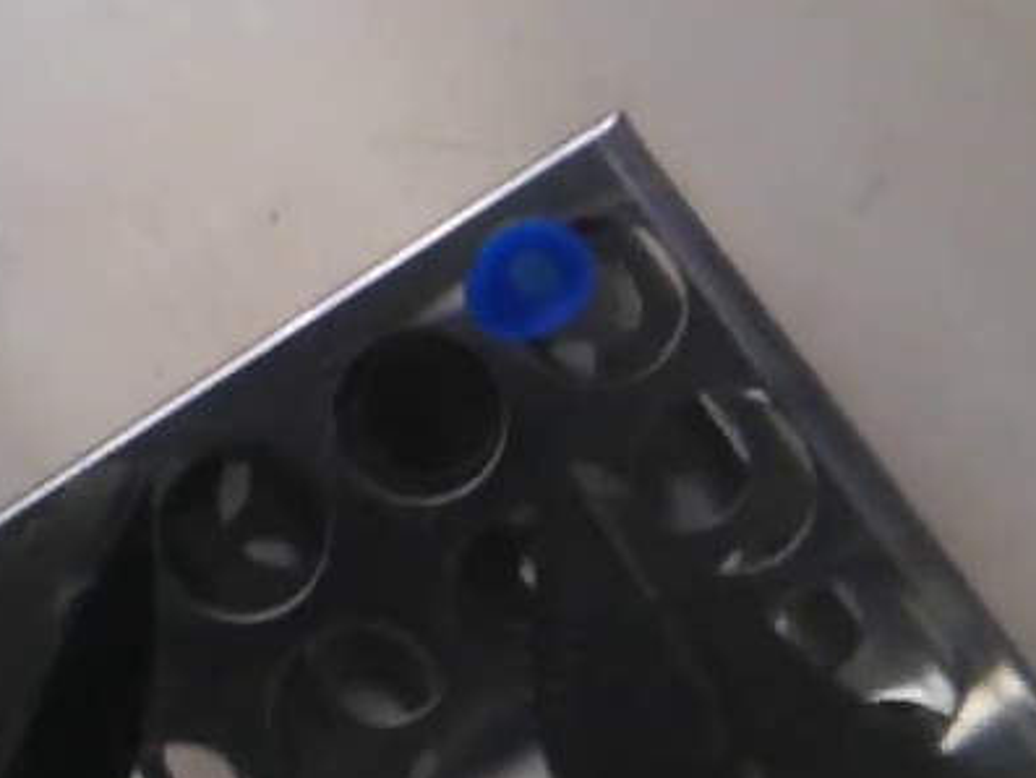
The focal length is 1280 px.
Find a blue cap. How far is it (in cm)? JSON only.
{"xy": [528, 283], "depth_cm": 15.8}
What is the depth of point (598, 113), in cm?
24.6
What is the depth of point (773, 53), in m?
0.244
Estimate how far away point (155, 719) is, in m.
0.156
